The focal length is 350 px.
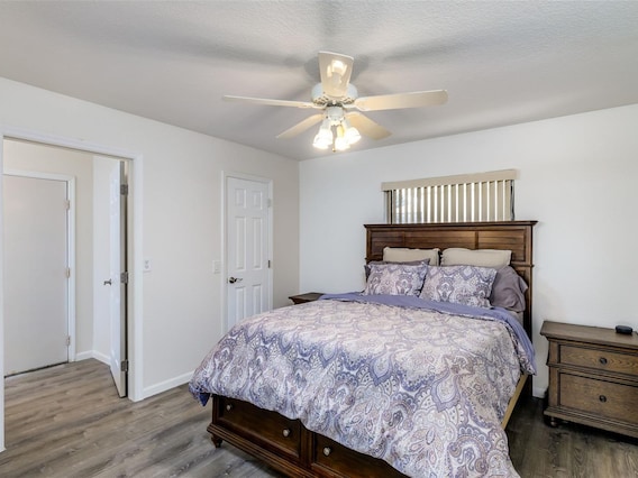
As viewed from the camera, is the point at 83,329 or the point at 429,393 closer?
the point at 429,393

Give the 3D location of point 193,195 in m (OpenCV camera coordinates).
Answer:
(-1.26, -0.44, 3.53)

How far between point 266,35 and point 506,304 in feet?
8.51

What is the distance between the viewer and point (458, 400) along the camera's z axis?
1.44 m

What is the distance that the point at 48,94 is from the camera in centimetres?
261

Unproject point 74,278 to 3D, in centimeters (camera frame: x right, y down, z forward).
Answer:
(-282, 46, 412)

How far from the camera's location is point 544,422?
2587mm

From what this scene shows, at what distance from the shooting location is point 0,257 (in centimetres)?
242

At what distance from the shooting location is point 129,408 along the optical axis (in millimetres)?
2941

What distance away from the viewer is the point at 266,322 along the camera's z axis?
2264mm

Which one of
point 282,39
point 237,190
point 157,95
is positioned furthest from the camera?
point 237,190

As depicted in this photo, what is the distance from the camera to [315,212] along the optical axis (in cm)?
462

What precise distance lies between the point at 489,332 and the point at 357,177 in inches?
102

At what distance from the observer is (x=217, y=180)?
3738 millimetres

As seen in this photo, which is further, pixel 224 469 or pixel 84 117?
pixel 84 117

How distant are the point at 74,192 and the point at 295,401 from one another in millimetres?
3823

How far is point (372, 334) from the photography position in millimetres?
1970

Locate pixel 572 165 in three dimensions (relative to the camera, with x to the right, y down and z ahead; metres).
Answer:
(2.18, -0.63, 2.88)

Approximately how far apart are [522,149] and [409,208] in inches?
47.9

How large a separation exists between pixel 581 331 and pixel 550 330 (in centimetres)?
22

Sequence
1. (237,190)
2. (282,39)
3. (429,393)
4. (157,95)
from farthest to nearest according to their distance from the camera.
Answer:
(237,190) > (157,95) > (282,39) > (429,393)

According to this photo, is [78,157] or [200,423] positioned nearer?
[200,423]

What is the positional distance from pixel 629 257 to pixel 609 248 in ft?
0.47
